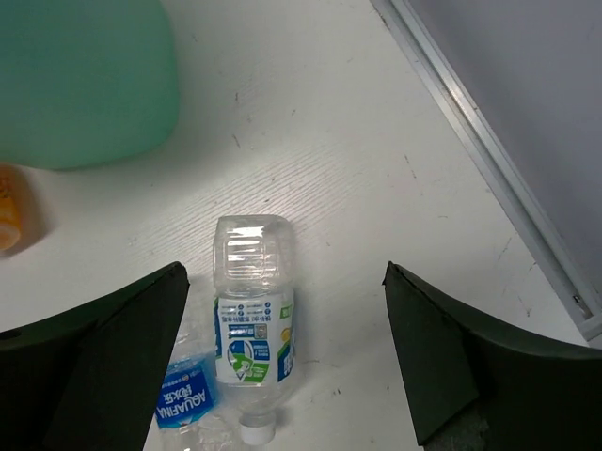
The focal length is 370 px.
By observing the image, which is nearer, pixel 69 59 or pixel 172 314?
pixel 172 314

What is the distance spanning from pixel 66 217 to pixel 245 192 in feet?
0.625

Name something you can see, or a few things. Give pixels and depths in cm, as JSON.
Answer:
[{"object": "metal rail", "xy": [489, 160], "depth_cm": 36.3}, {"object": "blue-and-green-labelled bottle", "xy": [252, 328], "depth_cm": 29.5}, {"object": "bin", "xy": [86, 80], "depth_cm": 23.5}, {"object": "orange bottle", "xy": [7, 211], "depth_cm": 34.2}]

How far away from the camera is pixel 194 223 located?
368 mm

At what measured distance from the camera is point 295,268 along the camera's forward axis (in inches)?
14.15

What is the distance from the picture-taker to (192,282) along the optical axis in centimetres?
36.6

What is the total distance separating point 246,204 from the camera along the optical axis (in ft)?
1.200

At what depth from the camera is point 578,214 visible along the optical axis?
13.33 inches

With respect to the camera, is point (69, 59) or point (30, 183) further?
point (30, 183)

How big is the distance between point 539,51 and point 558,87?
0.109ft

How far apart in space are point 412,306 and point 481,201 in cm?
27.9

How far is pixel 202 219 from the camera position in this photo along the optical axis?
36.8 centimetres

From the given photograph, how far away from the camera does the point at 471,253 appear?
34.9cm

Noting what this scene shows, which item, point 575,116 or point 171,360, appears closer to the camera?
point 575,116

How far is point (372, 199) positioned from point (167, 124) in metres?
0.211

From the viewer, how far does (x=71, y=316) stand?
90mm

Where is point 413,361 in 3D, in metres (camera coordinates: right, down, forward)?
(0.035, 0.040, 0.113)

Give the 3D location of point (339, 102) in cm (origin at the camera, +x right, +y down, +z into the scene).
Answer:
(3.7, -12.7, 36.5)
